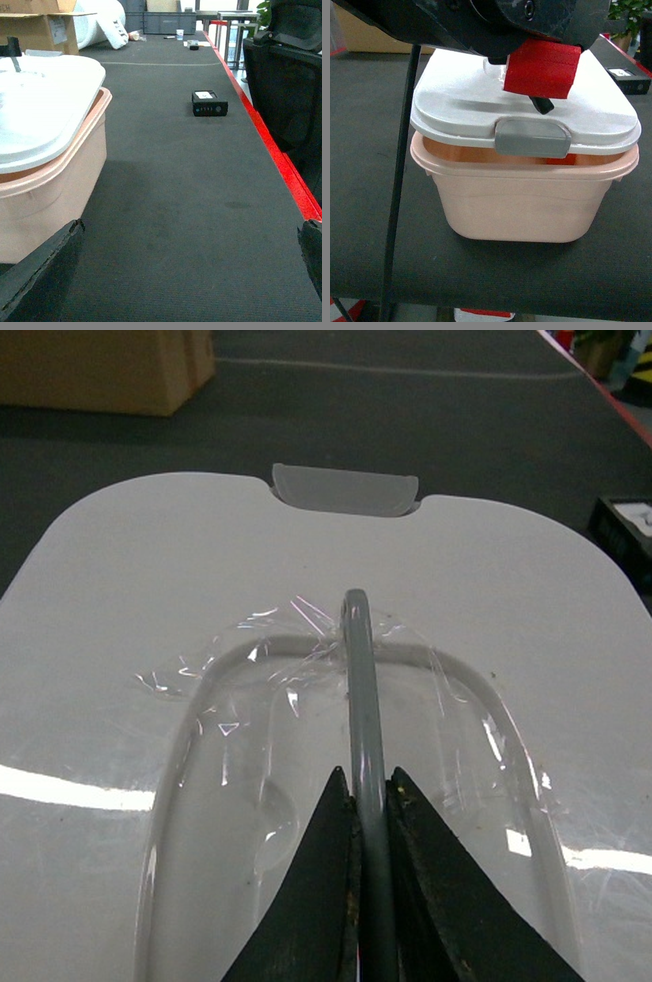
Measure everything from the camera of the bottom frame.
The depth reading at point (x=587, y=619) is 190 mm.
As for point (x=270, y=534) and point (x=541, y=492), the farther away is point (x=541, y=492).
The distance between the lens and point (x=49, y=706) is 148 mm.
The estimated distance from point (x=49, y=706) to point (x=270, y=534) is 101 mm.
